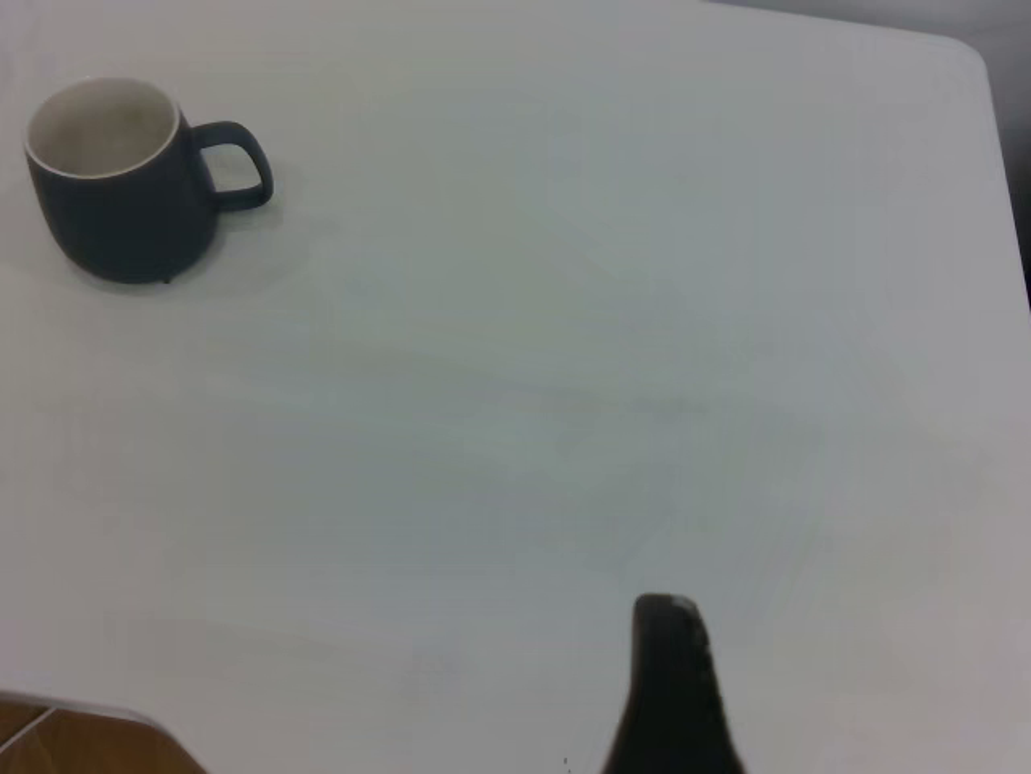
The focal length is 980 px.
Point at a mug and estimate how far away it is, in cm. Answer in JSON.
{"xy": [131, 202], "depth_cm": 51.0}
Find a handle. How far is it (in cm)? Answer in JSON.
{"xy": [223, 133], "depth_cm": 53.7}
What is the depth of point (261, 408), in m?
0.526
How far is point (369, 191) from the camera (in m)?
0.609
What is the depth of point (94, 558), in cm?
47.9
